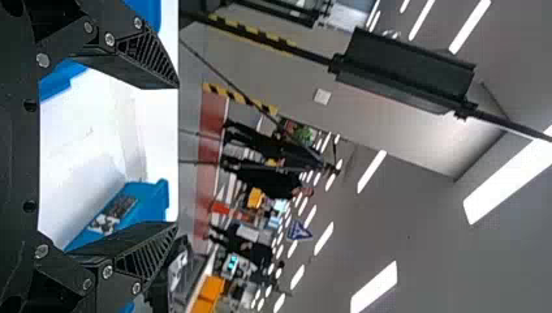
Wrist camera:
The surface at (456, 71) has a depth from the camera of 1.57 m.
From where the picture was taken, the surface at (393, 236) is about 3.60 m away.
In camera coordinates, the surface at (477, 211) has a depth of 2.31 m.
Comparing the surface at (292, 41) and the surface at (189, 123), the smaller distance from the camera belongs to the surface at (292, 41).
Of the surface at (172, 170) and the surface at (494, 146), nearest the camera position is the surface at (172, 170).
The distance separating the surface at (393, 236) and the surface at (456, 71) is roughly 2.58 m.
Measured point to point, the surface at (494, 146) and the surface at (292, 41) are 1.99 m apart.
